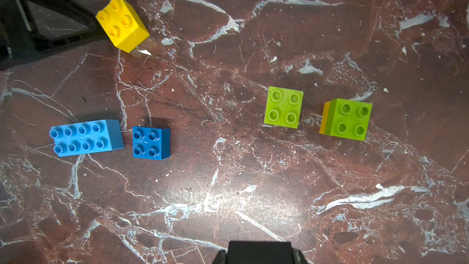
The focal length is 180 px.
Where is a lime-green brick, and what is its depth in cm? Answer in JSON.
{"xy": [285, 99], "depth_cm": 16.9}
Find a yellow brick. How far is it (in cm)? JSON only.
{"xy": [119, 20], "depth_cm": 18.3}
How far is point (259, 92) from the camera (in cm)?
20.6
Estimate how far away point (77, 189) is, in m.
0.233
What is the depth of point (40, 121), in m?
0.222
